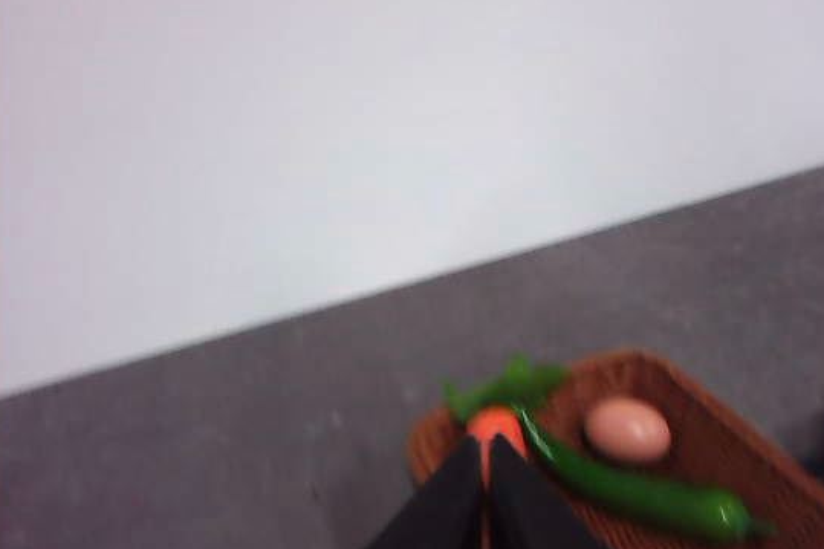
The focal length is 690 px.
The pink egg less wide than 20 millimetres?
no
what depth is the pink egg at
477 millimetres
